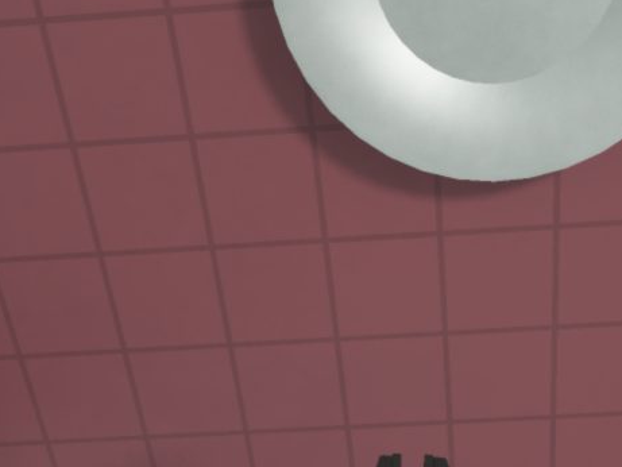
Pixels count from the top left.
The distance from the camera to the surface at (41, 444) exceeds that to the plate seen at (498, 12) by 10.3cm.
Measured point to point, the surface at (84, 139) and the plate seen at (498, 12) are 15.6cm apart.
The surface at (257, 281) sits 27.7cm from the camera.
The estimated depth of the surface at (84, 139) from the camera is 26.2cm.
